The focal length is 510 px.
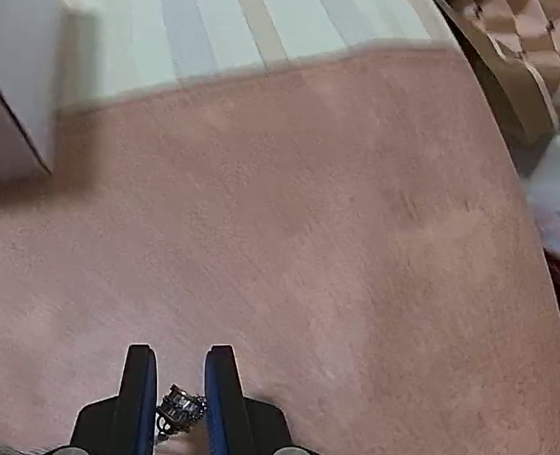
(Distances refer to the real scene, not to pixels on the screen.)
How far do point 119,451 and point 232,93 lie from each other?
0.545 feet

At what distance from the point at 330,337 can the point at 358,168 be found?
0.218 feet

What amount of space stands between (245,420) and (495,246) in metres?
0.127

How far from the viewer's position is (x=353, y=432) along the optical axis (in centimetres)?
14.5

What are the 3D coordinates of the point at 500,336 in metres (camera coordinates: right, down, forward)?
(0.077, 0.036, 0.160)

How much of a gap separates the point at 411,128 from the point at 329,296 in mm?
82

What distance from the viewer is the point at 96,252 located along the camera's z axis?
174 mm

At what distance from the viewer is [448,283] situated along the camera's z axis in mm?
169

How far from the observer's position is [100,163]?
0.194m

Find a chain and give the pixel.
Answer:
(181, 408)

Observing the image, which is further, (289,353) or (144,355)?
(289,353)

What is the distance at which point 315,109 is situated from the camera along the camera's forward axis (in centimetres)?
20.6

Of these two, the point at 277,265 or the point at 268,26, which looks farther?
the point at 268,26

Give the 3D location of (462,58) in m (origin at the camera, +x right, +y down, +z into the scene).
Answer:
(0.093, -0.082, 0.231)

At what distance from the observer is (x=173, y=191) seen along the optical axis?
187mm

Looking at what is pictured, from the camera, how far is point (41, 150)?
0.186 meters

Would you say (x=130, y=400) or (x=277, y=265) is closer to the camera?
(x=130, y=400)

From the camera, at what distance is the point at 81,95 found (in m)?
0.213
